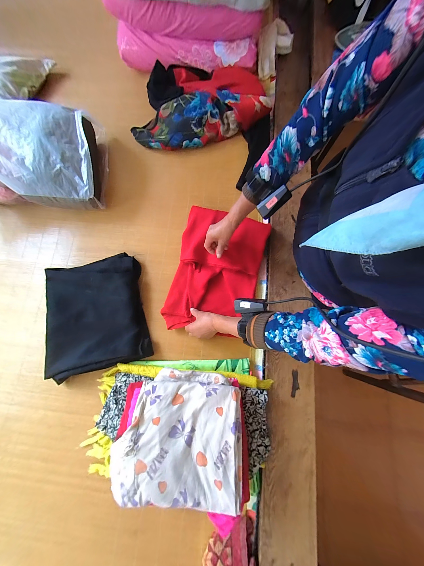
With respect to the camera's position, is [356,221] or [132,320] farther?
[132,320]

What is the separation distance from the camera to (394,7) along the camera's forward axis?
175 millimetres

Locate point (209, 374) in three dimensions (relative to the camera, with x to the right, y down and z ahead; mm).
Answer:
(-6, 225, 441)

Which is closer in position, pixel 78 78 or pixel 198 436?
pixel 198 436

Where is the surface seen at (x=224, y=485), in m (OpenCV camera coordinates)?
(0.025, 0.396, 0.351)

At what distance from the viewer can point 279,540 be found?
1.377 feet

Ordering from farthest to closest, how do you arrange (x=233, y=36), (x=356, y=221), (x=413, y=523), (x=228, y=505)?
(x=413, y=523)
(x=233, y=36)
(x=228, y=505)
(x=356, y=221)

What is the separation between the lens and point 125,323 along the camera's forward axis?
1.732ft

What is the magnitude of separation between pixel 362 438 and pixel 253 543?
1666 millimetres

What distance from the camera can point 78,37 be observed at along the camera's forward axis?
78.1 cm

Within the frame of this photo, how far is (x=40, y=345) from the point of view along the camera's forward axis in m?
0.557

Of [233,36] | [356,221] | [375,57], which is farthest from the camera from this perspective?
[233,36]

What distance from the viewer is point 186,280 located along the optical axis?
1.841 feet

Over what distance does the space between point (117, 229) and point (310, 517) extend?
95.1 cm

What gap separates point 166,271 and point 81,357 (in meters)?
0.339

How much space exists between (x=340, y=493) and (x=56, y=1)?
307.0 centimetres

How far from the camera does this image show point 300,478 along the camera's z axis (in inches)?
17.30

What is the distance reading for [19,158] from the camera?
0.505 meters

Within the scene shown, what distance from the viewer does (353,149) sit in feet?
0.746

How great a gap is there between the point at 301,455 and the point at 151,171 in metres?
0.986

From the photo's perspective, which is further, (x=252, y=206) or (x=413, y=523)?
(x=413, y=523)

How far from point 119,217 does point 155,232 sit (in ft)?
0.482

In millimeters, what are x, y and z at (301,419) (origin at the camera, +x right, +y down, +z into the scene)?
(237, 362, 474)
